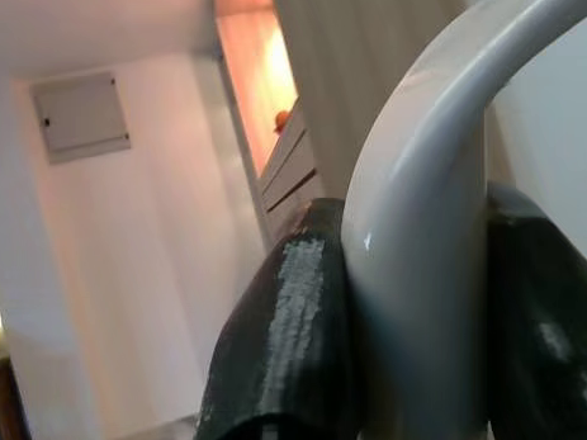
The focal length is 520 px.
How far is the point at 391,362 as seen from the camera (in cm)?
6.7

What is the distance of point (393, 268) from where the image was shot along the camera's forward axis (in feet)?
0.21

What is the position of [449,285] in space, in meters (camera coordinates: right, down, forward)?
(0.019, 0.008, 0.062)

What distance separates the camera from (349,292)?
68 mm

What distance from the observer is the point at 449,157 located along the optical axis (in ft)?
0.20

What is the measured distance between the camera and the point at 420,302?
0.06m

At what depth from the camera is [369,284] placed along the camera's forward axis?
6.5cm

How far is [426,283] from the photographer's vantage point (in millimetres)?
62

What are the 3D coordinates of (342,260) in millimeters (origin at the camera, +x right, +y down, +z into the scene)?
(7, 5, 69)

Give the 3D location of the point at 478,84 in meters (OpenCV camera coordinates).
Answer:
(0.022, -0.016, 0.060)

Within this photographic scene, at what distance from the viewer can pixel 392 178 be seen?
0.205 feet

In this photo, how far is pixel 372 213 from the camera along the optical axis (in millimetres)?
64
